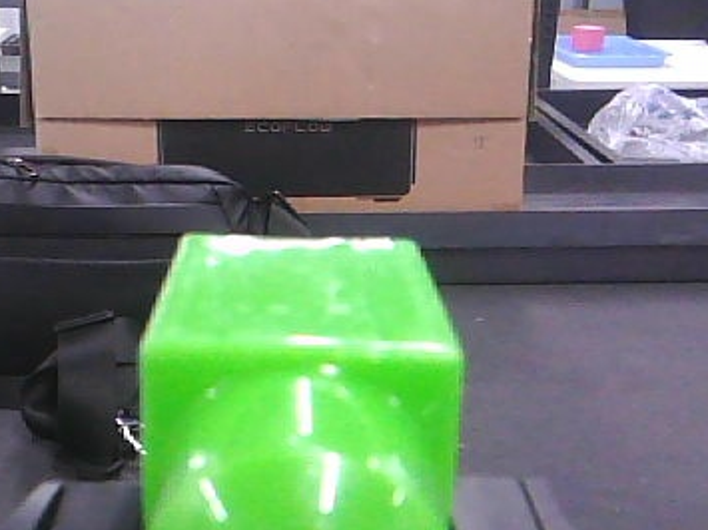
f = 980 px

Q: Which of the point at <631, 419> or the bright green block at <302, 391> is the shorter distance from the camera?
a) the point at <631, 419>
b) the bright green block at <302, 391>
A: b) the bright green block at <302, 391>
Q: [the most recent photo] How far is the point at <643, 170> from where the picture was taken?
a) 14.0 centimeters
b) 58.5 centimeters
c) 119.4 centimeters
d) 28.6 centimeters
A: c) 119.4 centimeters
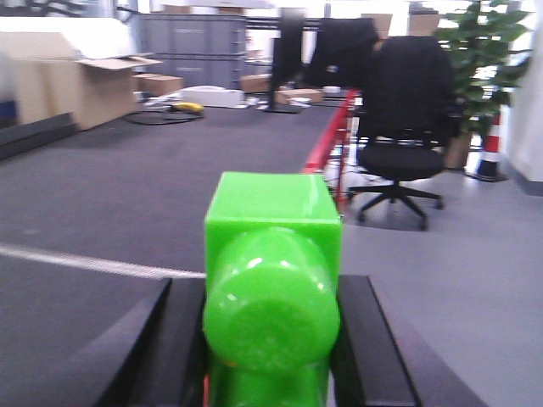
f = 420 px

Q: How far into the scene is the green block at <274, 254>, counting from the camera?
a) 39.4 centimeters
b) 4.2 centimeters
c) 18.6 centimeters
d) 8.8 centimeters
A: d) 8.8 centimeters
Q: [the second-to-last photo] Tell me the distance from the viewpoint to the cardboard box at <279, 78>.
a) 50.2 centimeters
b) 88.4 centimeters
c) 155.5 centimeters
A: b) 88.4 centimeters
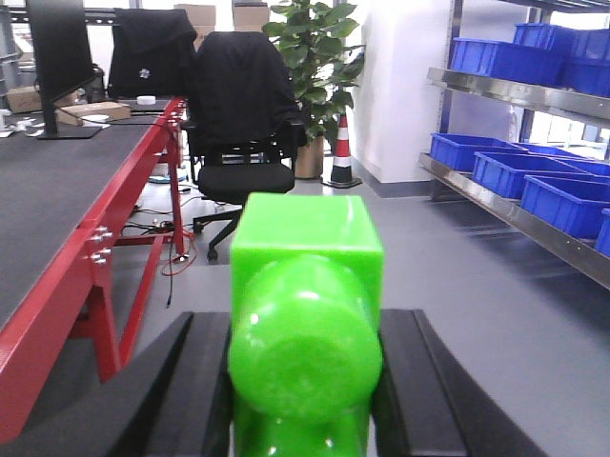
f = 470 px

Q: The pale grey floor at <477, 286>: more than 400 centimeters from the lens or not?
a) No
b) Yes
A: a) No
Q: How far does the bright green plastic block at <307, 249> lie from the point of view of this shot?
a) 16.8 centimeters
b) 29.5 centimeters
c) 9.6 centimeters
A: c) 9.6 centimeters
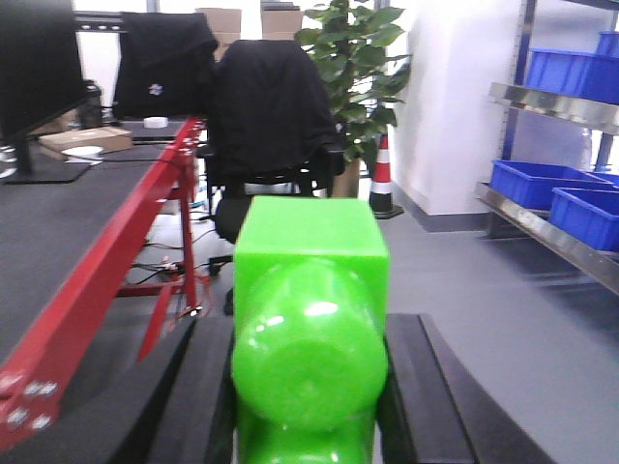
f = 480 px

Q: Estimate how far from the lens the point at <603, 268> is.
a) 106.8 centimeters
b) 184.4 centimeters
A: b) 184.4 centimeters
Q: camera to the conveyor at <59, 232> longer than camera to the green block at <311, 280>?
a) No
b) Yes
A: b) Yes
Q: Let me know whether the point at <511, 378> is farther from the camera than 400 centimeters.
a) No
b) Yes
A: a) No
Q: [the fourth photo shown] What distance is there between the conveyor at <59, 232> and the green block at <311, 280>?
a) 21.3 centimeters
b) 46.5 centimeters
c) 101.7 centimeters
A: c) 101.7 centimeters
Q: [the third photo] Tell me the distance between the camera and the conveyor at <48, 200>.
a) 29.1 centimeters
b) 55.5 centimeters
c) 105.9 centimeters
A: c) 105.9 centimeters
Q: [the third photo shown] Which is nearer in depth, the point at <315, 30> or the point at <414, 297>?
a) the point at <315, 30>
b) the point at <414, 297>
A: b) the point at <414, 297>
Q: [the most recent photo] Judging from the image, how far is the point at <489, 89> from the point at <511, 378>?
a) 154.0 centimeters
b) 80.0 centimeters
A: a) 154.0 centimeters
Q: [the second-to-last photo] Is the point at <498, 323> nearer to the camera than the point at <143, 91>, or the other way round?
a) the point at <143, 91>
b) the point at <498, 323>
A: b) the point at <498, 323>
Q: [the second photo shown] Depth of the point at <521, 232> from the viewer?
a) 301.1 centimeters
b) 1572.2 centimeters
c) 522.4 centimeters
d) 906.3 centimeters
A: a) 301.1 centimeters
